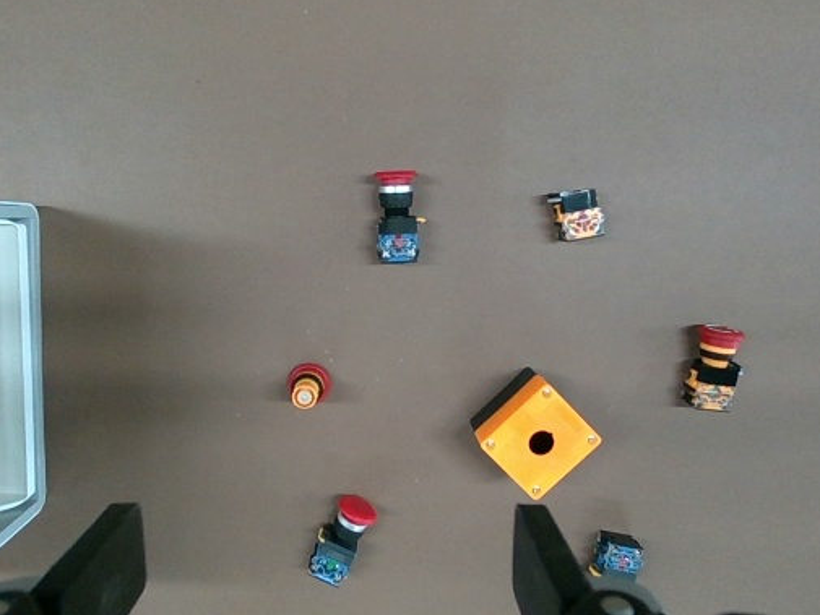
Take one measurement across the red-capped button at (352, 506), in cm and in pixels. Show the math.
Physical size ≈ 3.7 cm
Endpoints: (342, 496), (371, 525)
Apparent size = √((371 − 342)² + (525 − 496)²) = 41 px
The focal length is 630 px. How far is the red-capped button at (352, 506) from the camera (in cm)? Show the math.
Depth = focal length × physical size / apparent size = 630 × 3.7 / 41 = 56.9 cm
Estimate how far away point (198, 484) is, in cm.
59.3
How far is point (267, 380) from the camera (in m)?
0.579
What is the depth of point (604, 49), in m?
0.541
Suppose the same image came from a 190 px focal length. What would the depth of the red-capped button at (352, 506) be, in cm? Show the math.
Depth = focal length × physical size / apparent size = 190 × 3.7 / 41 = 17.1 cm
